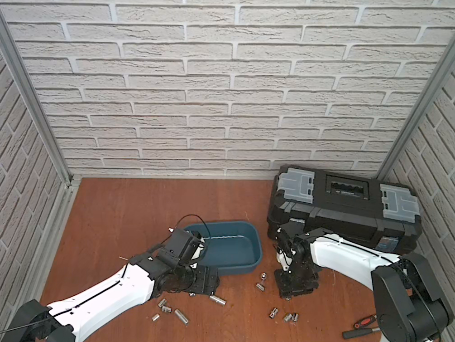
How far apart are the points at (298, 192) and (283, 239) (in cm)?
20.0
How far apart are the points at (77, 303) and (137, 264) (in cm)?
14.1
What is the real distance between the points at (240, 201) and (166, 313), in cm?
47.6
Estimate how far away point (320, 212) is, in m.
0.912
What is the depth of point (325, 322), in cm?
89.6
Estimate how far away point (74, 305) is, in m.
0.479
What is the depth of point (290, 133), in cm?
111.9
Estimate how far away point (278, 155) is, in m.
1.195
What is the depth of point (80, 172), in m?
1.255
